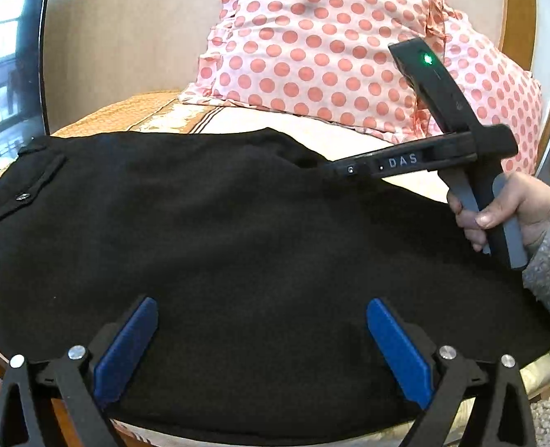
The distance between the camera and point 347,231 comes out to 7.0 inches.
In the real scene, point 407,266 and point 393,265 are separated by 0.5 inches, point to point.
Between point 99,152 and point 174,37, the distance is 19.4 inches.
A string stretched from point 347,231 to point 201,141 would measure 6.4 inches.
